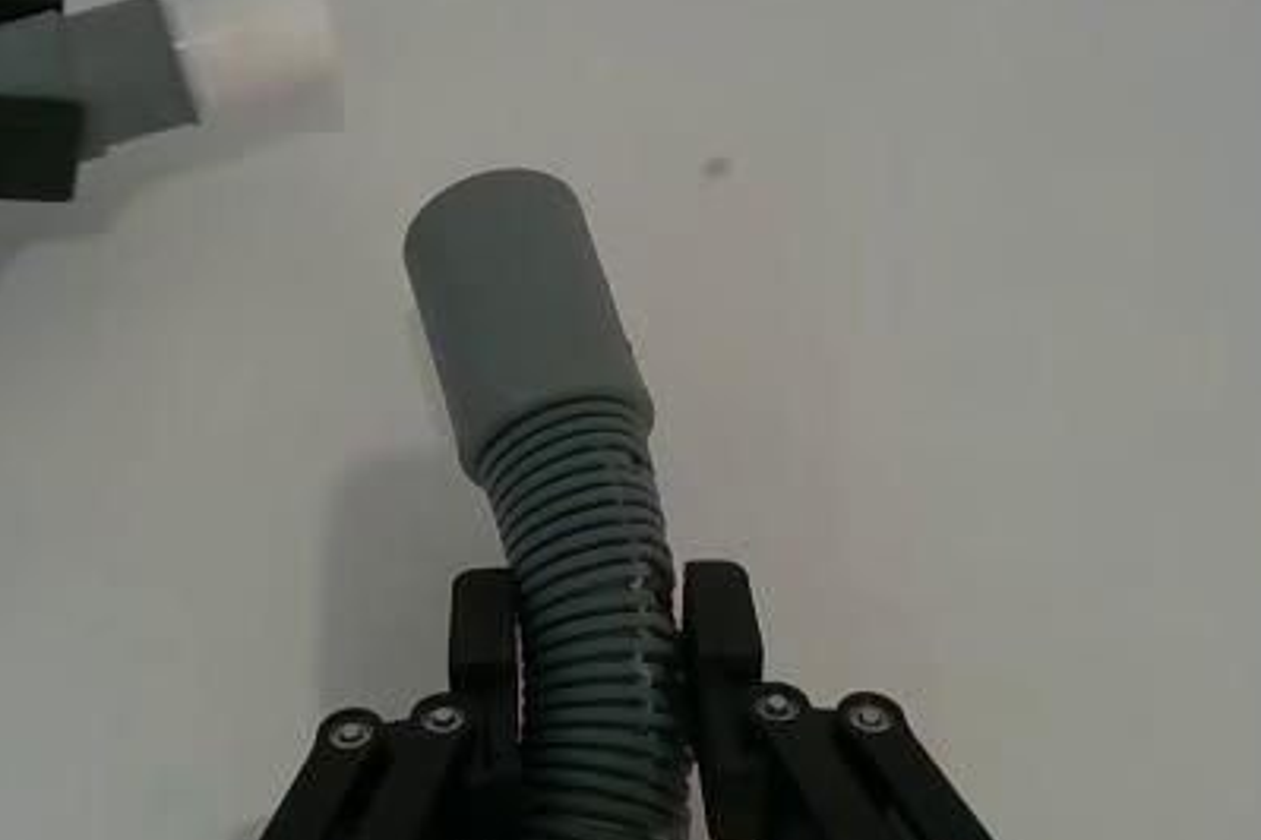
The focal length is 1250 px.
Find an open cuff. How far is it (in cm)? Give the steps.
Pixel: (519, 317)
Edge pixels: (428, 343), (609, 288)
Span in pixels = √((609 - 428)² + (343 - 288)²) = 189 px
Physical span ≈ 2.8 cm
Depth = focal length × physical span / span in pixels = 1250 × 2.8 / 189 = 18.5 cm
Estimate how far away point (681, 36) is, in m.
0.250
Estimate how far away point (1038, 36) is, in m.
0.247
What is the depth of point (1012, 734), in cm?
17.9
